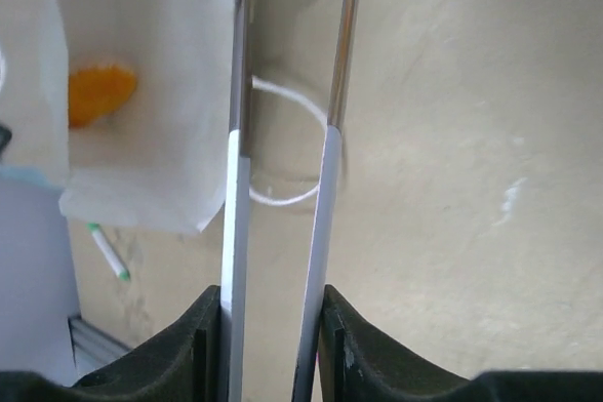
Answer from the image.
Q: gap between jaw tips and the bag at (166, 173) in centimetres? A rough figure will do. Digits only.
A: 32
